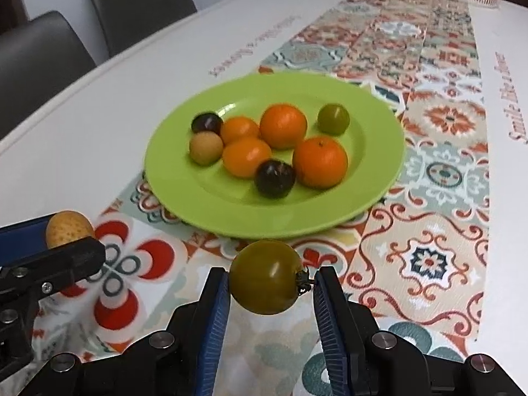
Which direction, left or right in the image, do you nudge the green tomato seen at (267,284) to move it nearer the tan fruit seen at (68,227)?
left
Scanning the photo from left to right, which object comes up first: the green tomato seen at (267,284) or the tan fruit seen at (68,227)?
the tan fruit
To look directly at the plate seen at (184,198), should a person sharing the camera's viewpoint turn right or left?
left
